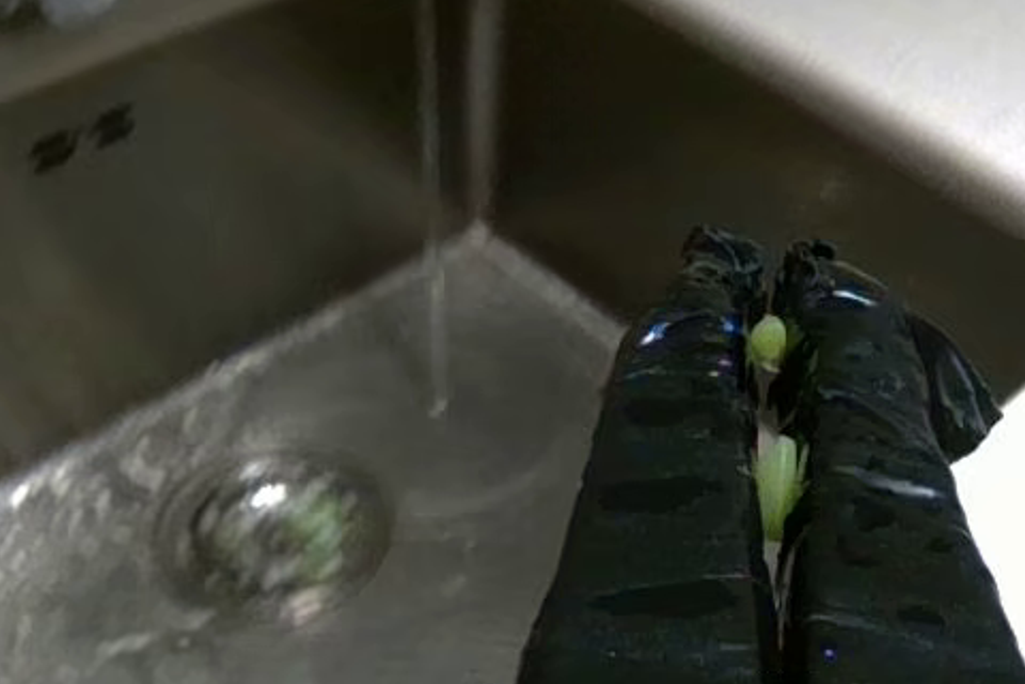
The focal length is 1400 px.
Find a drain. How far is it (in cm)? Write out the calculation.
Pixel: (278, 518)
Edges: (166, 518), (384, 549)
Apparent size = √((384 − 166)² + (549 − 518)²) = 220 px
True size ≈ 11.2 cm
Distance = focal length × true size ÷ apparent size = 1400 × 11.2 ÷ 220 = 71.3 cm
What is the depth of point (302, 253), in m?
0.780
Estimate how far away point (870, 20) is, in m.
0.672
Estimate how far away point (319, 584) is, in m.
0.698
